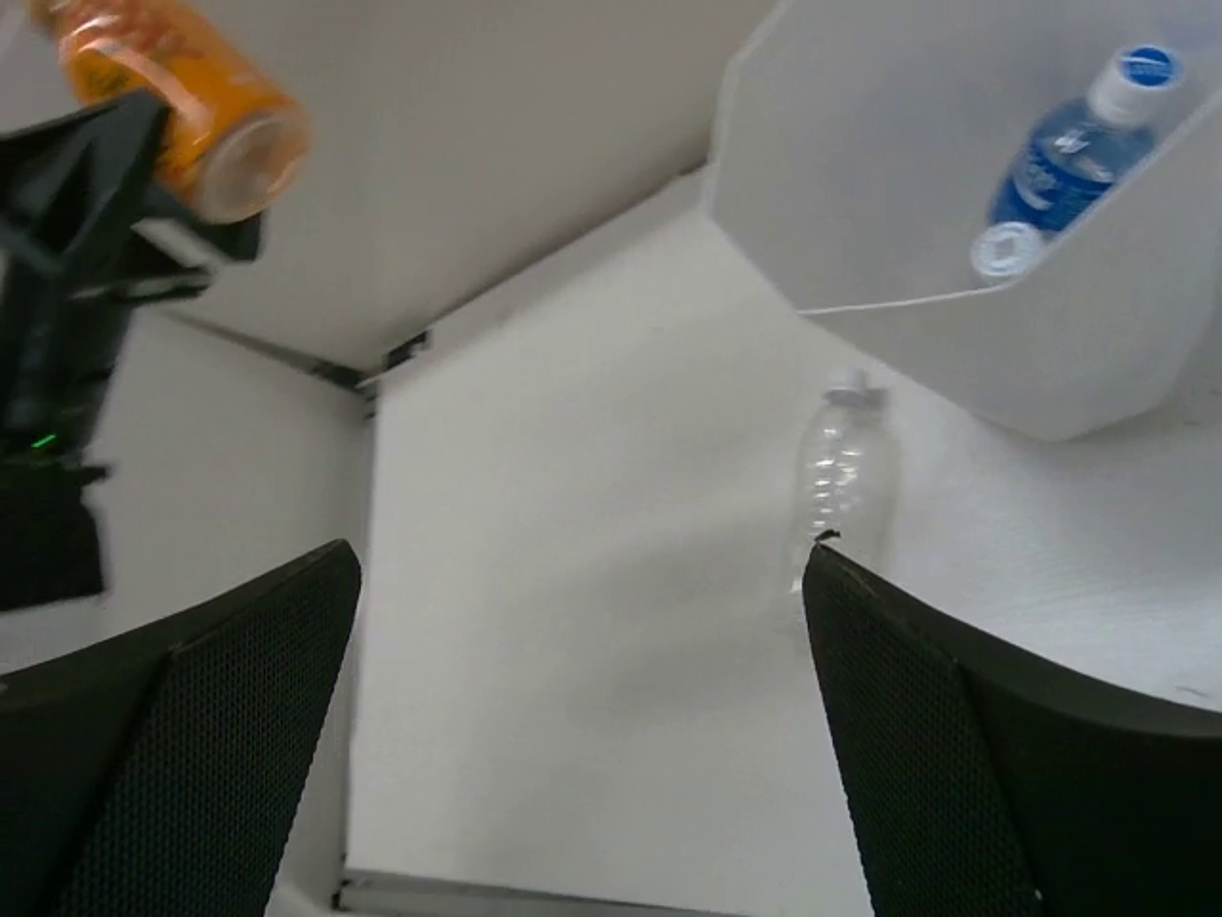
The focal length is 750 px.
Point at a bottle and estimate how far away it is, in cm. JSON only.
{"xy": [1089, 142], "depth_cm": 39.4}
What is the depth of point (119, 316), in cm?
36.5
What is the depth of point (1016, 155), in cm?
42.6
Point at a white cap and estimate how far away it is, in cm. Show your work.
Position in the image: (1138, 77)
Edge pixels: (1110, 64), (1160, 105)
Size in pixels = sqrt((1160 - 1110)^2 + (105 - 64)^2) = 65 px
Physical size: about 3.2 cm
Distance = focal length * physical size / size in pixels = 750 * 3.2 / 65 = 36.9 cm
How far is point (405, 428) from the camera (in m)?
1.058
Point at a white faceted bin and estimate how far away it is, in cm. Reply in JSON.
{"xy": [875, 119], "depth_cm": 43.4}
